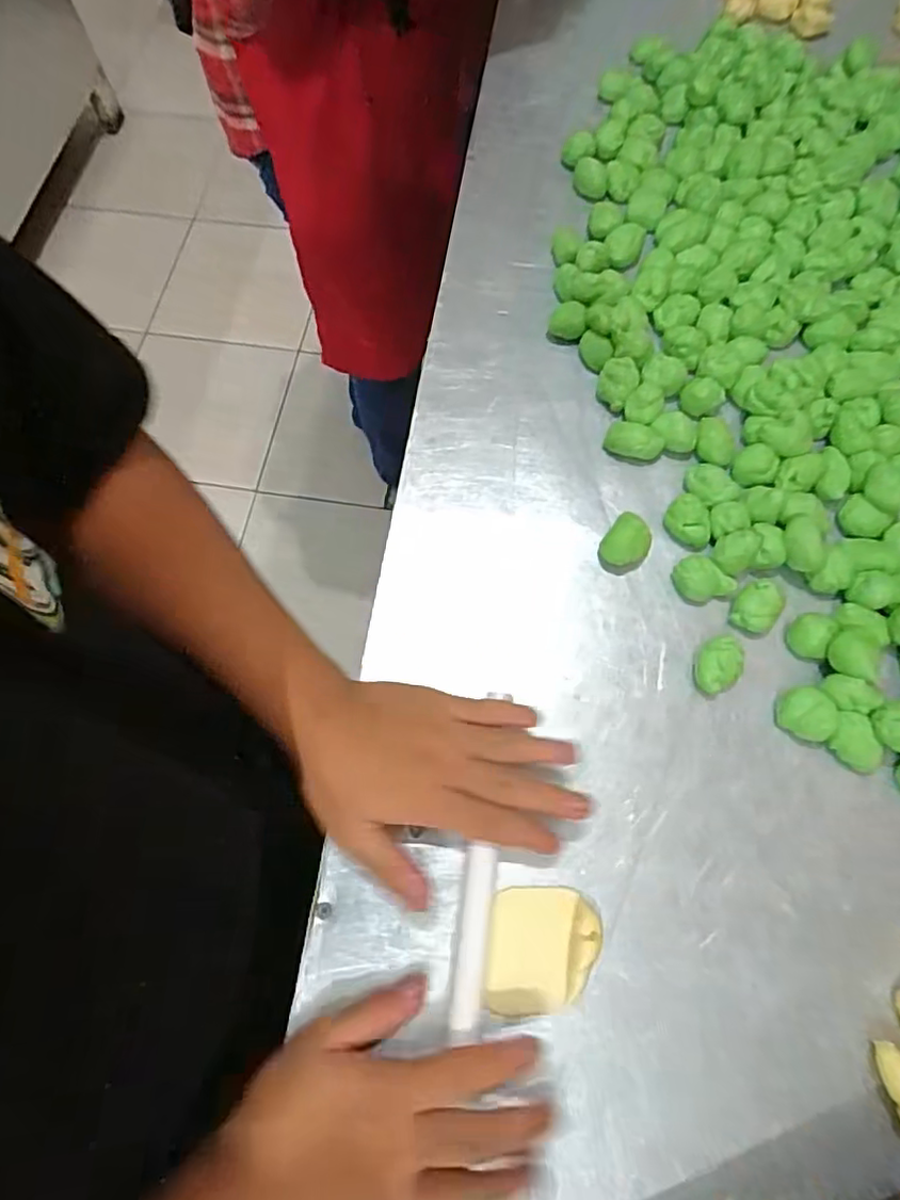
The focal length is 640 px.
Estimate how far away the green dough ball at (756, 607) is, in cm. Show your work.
Opposite edges: (774, 581), (739, 631)
Real size: about 4.1 cm
Size in pixels = sqrt((774 - 739)^2 + (631 - 581)^2) = 61 px
Distance from the camera = focal length * real size / size in pixels = 640 * 4.1 / 61 = 43.0 cm
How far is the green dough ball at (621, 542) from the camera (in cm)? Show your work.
Opposite edges: (644, 520), (607, 571)
Real size: about 4.4 cm
Size in pixels = sqrt((644 - 607)^2 + (571 - 520)^2) = 63 px
Distance from the camera = focal length * real size / size in pixels = 640 * 4.4 / 63 = 44.7 cm
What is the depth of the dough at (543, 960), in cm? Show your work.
Opposite edges: (543, 886), (543, 1014)
Real size: about 7.3 cm
Size in pixels = 1014 - 886 = 128 px
Distance from the camera = focal length * real size / size in pixels = 640 * 7.3 / 128 = 36.5 cm
